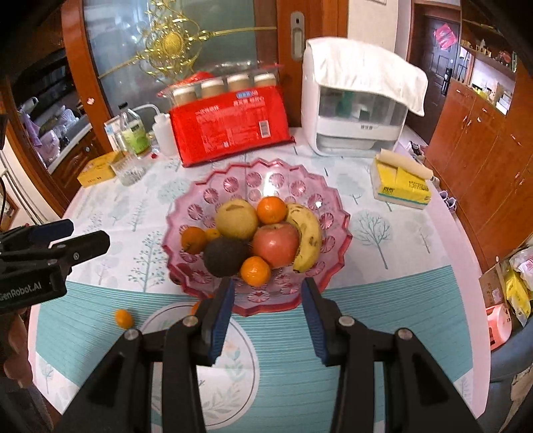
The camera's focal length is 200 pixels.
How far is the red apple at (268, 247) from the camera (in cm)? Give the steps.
Actual size ≈ 6.7 cm
Opposite edges: (252, 250), (299, 242)
Size in pixels = √((299 − 252)² + (250 − 242)²) = 48 px
Distance = focal length × actual size / size in pixels = 200 × 6.7 / 48 = 27.9 cm
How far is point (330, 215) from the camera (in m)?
0.307
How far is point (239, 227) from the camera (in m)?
0.296
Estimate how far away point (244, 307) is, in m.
0.215
